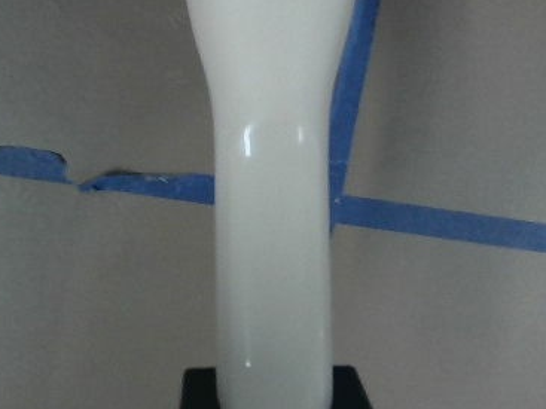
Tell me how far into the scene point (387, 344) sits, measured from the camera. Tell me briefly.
Point (387, 344) sits 24.3 cm from the camera.

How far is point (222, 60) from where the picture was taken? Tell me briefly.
The camera sees point (222, 60) at a depth of 13.6 cm.

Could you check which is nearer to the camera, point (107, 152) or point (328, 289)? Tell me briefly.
Between point (328, 289) and point (107, 152), the nearer to the camera turns out to be point (328, 289).

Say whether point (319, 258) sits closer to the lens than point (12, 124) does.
yes

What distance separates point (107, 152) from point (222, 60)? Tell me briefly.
distance from point (107, 152) to point (222, 60) is roughly 8.8 cm

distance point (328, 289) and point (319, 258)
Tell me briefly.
Going straight from point (328, 289) to point (319, 258) covers 0.7 cm.

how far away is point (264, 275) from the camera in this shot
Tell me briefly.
From where the picture was taken, point (264, 275) is about 13.7 cm away.

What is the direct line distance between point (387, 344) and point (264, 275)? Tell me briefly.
The actual distance between point (387, 344) and point (264, 275) is close to 11.8 cm.

